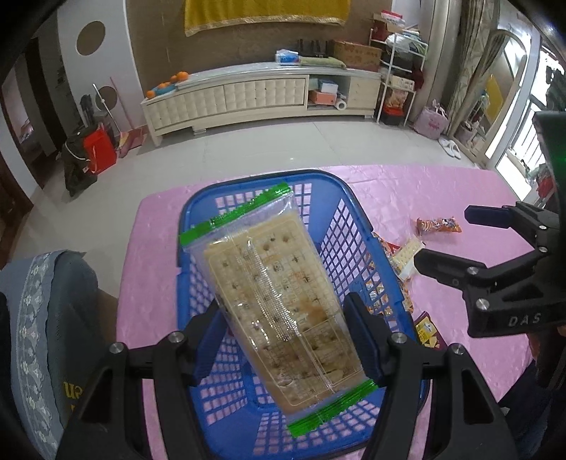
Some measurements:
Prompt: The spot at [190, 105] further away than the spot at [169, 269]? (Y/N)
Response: Y

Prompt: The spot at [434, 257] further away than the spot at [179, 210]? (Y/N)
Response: N

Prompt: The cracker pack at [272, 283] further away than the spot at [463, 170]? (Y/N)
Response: N

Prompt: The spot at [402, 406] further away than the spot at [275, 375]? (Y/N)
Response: N

